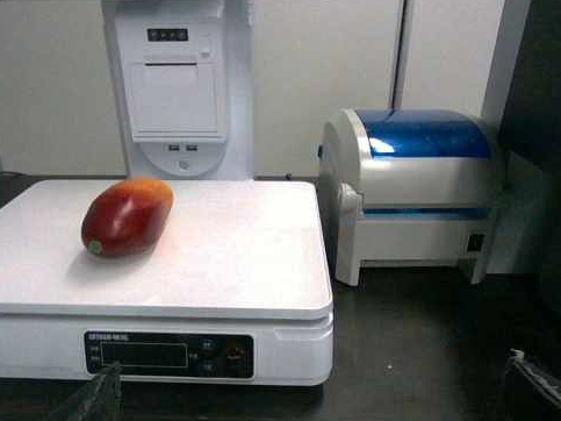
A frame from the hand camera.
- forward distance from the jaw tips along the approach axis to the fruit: 10.7 in.
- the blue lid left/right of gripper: Right.
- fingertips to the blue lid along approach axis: 16.6 in.
